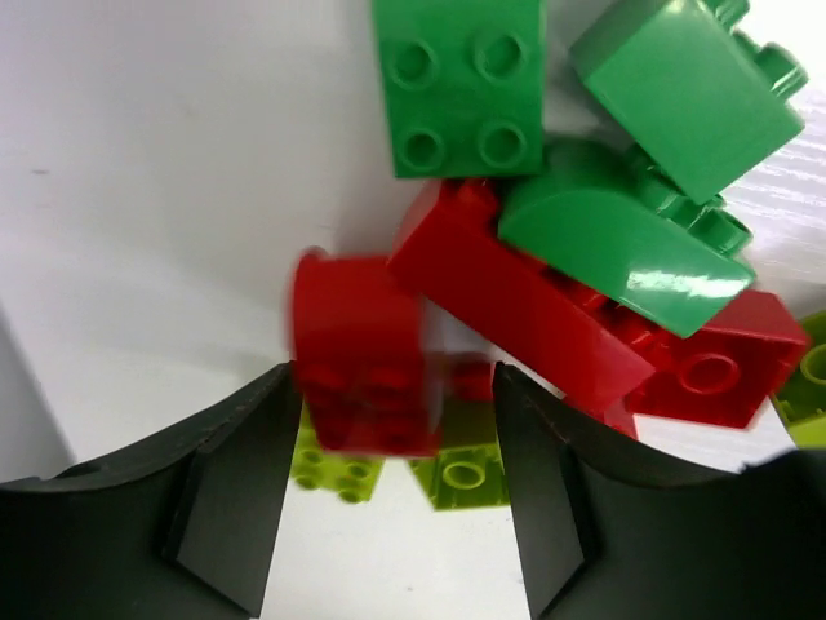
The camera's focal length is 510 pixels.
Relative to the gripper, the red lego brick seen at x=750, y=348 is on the right.
